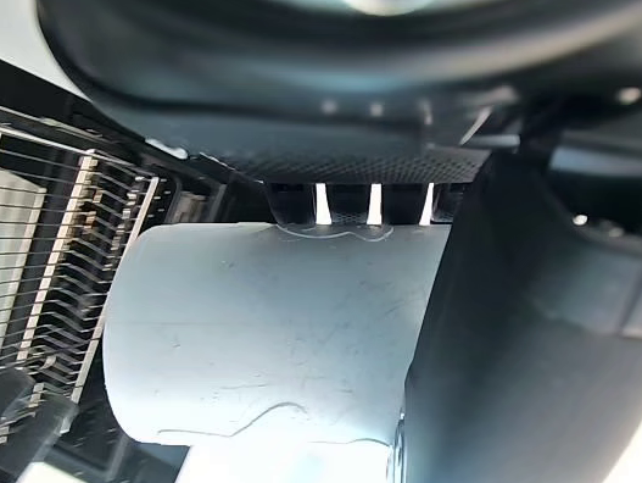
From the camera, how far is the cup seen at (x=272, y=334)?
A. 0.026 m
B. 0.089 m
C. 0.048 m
B. 0.089 m
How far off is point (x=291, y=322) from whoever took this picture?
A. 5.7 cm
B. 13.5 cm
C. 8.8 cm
C. 8.8 cm
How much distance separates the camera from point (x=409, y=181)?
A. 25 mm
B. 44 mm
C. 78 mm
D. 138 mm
C. 78 mm
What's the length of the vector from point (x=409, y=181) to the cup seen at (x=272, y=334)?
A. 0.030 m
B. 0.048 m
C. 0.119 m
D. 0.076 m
B. 0.048 m
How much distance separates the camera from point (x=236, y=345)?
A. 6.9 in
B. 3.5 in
B. 3.5 in
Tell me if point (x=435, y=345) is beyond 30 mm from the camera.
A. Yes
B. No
A. Yes
